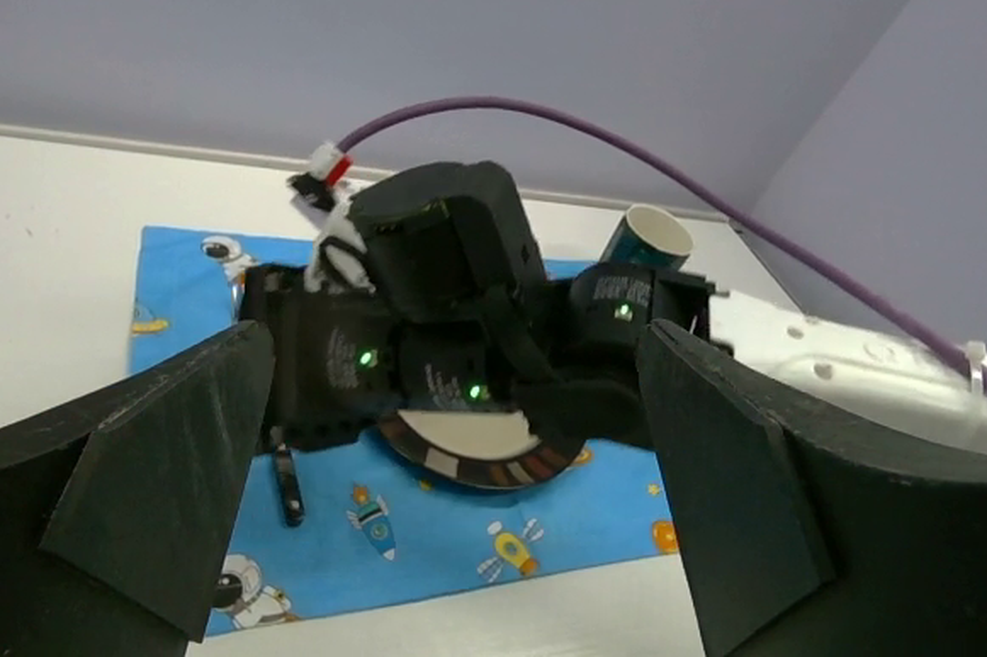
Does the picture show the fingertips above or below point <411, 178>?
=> below
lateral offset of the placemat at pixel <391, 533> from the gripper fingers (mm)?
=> left: 57
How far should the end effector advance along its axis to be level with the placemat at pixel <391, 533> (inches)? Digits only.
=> 2.4
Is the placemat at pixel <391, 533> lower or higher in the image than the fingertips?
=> lower
